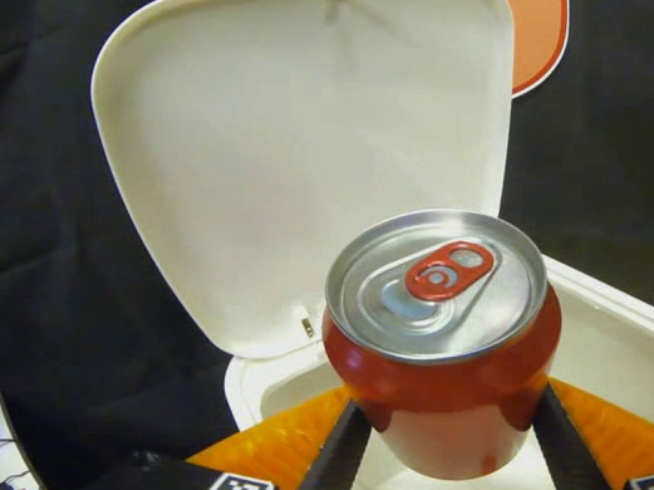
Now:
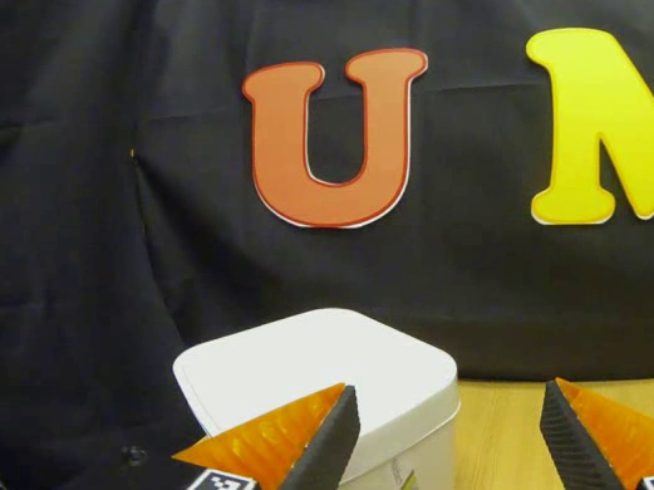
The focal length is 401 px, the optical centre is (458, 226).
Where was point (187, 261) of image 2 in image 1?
hidden
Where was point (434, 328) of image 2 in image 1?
[580, 248]
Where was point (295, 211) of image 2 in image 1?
hidden
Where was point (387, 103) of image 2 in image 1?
out of view
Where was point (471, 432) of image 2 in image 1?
hidden
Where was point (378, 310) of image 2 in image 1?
[516, 227]
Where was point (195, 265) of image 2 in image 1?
hidden
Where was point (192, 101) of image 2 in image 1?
out of view
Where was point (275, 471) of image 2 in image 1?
on the gripper
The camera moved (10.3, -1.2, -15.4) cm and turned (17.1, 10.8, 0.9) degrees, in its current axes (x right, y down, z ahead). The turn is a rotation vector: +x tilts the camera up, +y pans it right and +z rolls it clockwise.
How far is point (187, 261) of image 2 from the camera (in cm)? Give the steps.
In image 1: hidden, so can't triangulate
Estimated depth ≈ 63.1 cm
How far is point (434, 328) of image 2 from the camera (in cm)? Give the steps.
In image 1: (580, 248)
Lens distortion: too large to triangulate
Estimated depth ≈ 58.0 cm
